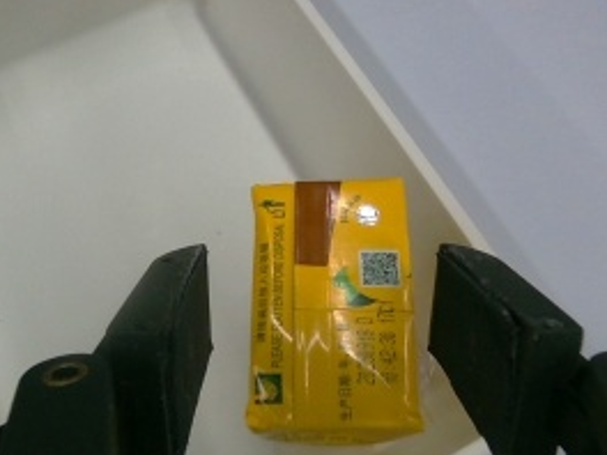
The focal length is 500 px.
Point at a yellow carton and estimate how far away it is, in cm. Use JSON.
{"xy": [332, 348], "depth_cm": 11.5}
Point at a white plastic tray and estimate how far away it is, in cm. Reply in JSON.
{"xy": [70, 125], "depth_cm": 27.1}
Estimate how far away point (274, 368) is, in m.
0.114
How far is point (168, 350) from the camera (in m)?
0.072
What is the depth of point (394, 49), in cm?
28.5
